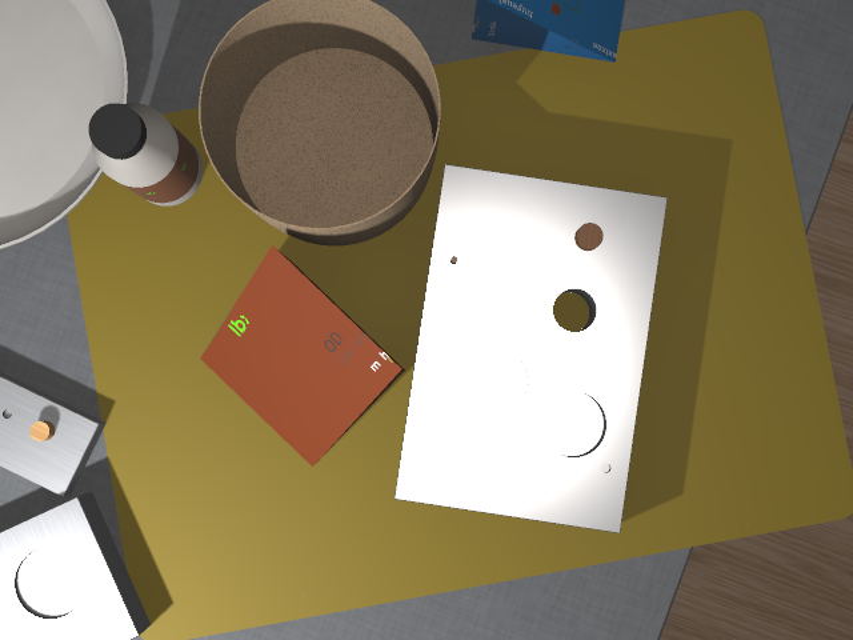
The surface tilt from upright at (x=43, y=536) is 90 deg.
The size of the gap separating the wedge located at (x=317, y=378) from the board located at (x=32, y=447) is 0.076 metres.
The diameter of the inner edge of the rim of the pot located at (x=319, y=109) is 0.139 metres.
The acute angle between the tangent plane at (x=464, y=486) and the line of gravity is 90 deg.
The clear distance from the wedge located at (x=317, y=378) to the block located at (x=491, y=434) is 0.006 metres.
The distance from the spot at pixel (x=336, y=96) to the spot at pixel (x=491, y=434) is 0.249 metres.
